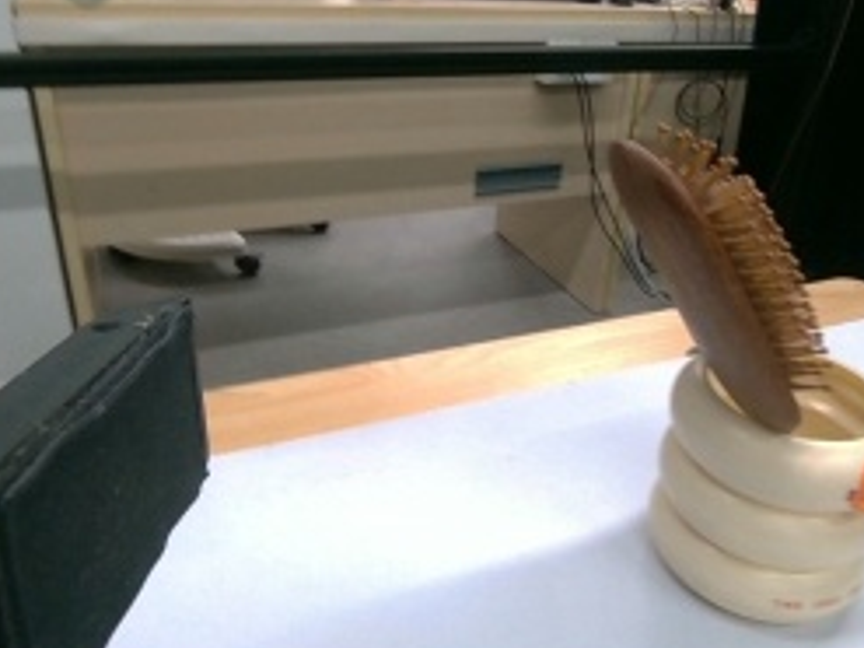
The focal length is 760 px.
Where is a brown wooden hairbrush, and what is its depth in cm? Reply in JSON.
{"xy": [697, 204], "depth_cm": 25.4}
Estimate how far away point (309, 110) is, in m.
1.417
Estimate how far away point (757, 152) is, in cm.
151.9
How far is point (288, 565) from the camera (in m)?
0.358
